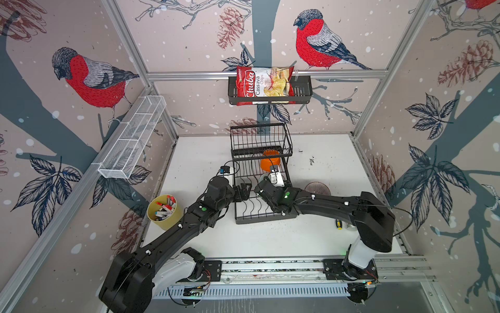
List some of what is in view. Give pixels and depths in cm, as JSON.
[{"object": "white wire mesh shelf", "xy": [146, 113], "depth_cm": 89.7}]
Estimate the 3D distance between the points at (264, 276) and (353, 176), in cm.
67.6
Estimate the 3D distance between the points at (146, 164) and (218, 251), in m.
0.57
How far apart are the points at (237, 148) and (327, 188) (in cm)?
53.8
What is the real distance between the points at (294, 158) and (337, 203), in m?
0.61
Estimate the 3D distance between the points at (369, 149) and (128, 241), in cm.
134.0
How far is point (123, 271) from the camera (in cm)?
44.0
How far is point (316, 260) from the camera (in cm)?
78.2
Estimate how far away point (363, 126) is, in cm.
119.1
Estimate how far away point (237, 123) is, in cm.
122.0
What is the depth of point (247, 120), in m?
1.20
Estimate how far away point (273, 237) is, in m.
0.83
